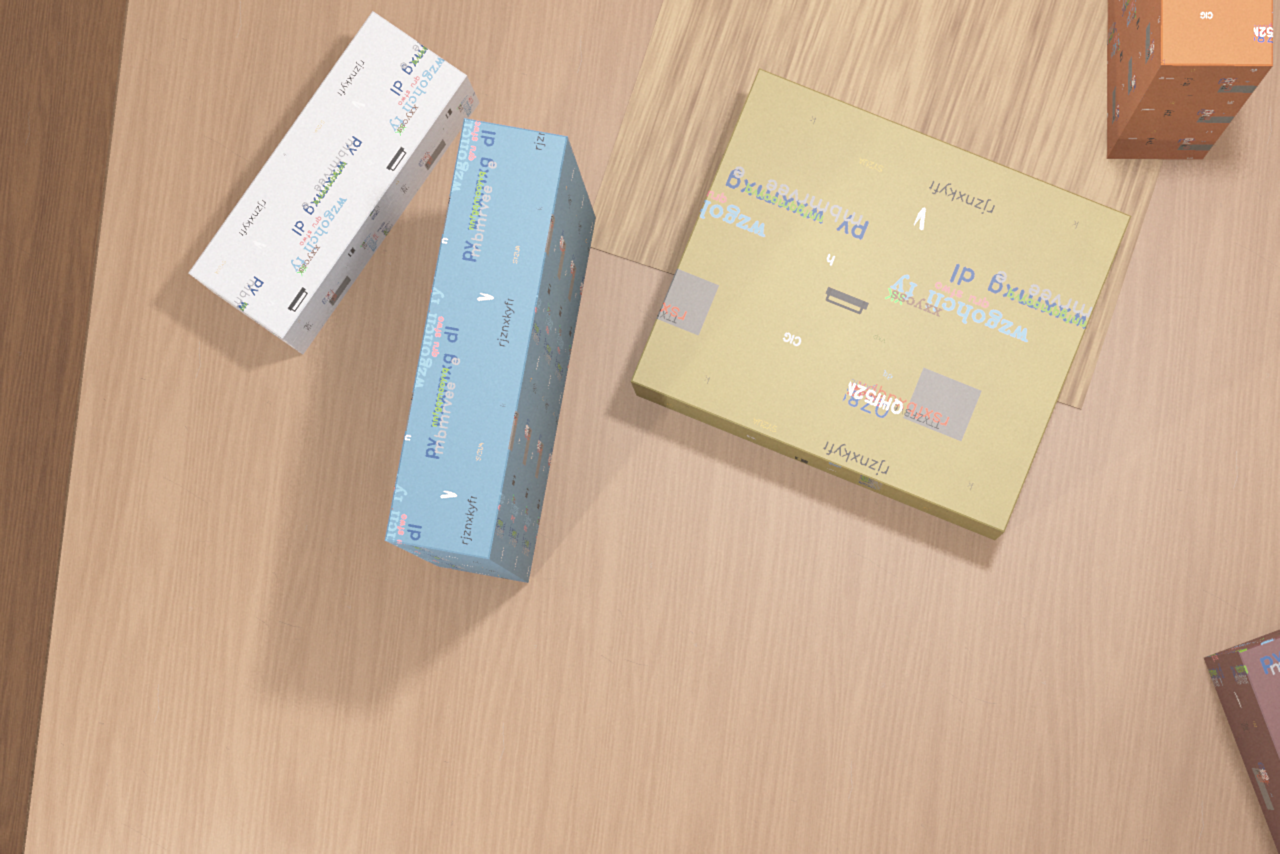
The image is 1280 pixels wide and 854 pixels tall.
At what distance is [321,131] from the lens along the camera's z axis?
2.004 m

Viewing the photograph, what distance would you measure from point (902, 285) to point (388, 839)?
422 millimetres

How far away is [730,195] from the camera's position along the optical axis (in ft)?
6.541

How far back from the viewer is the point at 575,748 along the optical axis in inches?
81.13

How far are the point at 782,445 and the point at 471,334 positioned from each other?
0.270m

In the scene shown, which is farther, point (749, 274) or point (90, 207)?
point (90, 207)

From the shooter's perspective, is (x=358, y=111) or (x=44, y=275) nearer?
(x=358, y=111)

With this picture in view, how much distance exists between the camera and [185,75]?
2100mm

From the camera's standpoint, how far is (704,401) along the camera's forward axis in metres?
1.985

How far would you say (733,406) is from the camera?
198.4 cm

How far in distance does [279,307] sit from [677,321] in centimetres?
21.5

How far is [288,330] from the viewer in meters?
1.998

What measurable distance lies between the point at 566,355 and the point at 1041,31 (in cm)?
32.6

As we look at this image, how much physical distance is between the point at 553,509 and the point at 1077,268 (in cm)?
32.5

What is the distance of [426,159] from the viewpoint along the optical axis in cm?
205.2

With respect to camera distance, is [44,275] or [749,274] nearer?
[749,274]

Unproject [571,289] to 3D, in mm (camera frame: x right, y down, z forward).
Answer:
(-37, -74, 1995)

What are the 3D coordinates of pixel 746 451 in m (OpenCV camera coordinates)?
(0.060, 0.014, 2.071)

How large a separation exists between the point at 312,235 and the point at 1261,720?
56.7 cm

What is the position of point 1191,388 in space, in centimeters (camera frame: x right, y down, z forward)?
(30.8, -2.2, 206.5)

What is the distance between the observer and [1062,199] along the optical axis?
6.519 ft
